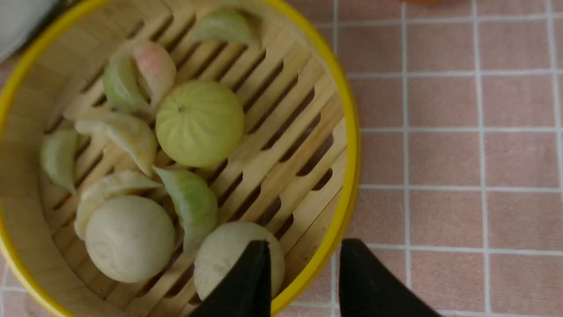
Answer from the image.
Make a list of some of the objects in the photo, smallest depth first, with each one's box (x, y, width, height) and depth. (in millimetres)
1. white round bun: [194, 221, 91, 79], 220 mm
2. white round bun: [85, 196, 90, 87], 224 mm
3. white dumpling: [74, 171, 87, 69], 245 mm
4. white dumpling: [75, 112, 82, 64], 254 mm
5. bamboo steamer basket: [0, 0, 359, 317], 255 mm

